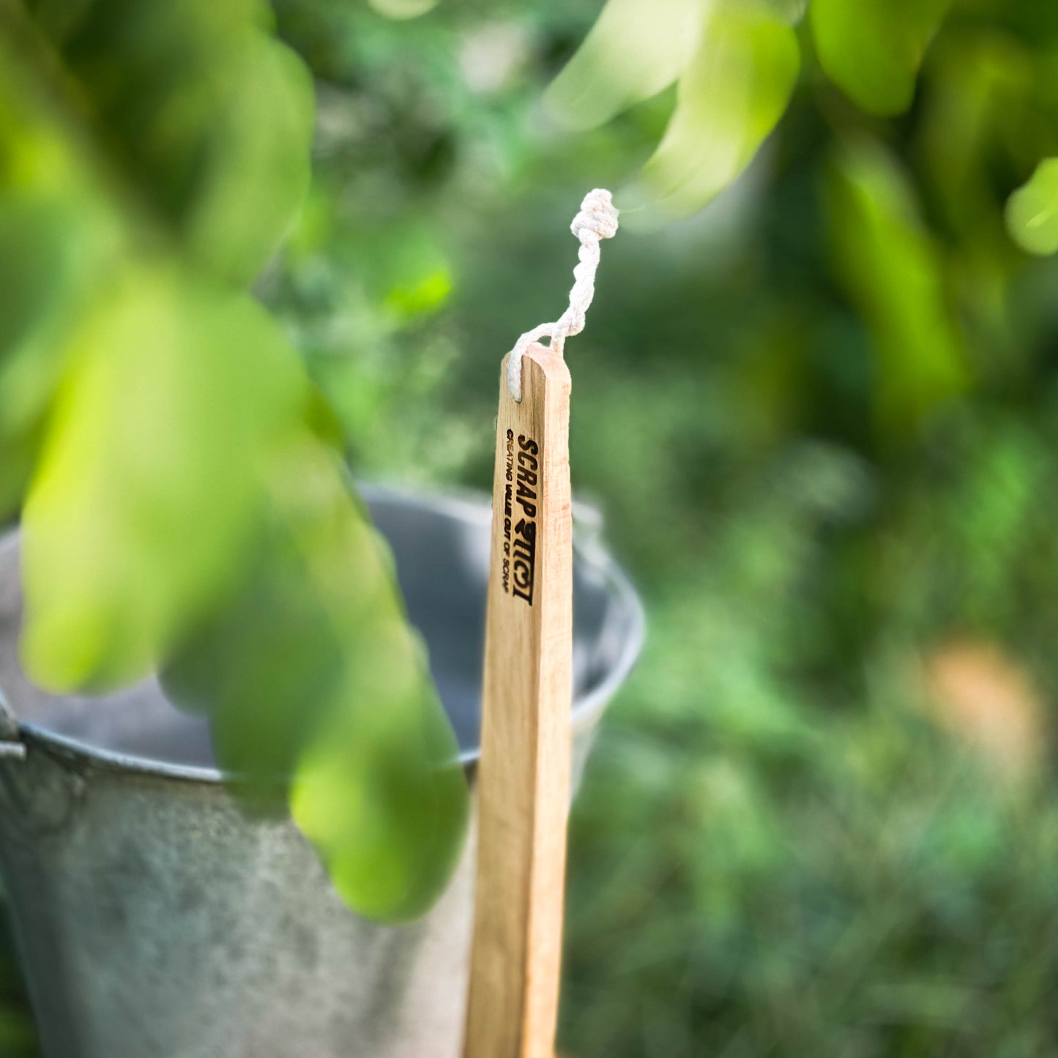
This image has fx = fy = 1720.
Operator: What distance is the white cotton rope at 583,282 from the camera at? Measure in cm.
Robot: It's roughly 50 cm from the lens.
